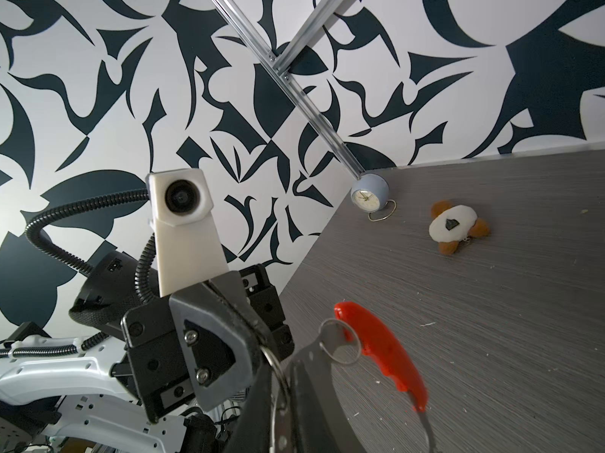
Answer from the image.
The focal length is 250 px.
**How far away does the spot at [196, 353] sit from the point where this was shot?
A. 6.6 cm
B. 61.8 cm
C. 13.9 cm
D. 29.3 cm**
C.

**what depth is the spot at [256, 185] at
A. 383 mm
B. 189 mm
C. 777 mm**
C.

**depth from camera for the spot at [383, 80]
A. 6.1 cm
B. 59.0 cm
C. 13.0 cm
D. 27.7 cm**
B.

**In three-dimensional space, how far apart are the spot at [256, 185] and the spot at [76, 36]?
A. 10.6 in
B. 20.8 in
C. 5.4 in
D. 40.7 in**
B.

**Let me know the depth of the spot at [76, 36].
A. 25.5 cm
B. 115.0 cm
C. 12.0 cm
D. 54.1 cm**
D.

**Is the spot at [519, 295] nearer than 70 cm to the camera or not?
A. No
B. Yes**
B.

